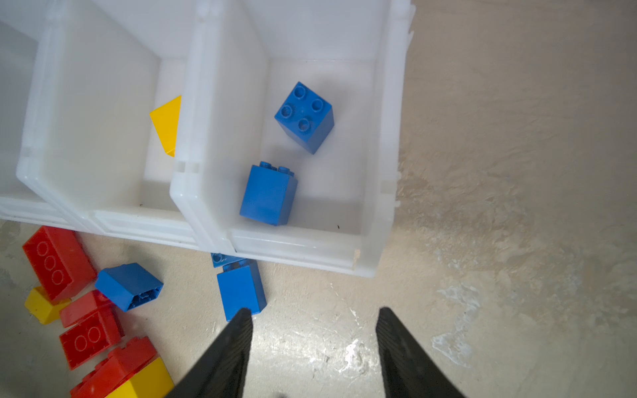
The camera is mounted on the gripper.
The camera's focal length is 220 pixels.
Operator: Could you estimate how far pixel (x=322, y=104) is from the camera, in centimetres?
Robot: 16.0 cm
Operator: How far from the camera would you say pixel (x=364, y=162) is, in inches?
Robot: 7.7 in
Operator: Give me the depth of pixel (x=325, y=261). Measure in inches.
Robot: 6.4 in
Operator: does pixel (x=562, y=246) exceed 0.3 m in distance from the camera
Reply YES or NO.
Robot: NO
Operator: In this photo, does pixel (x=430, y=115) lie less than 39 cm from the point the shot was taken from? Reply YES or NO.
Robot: YES
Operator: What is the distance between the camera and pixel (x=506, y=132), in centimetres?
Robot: 18.2 cm
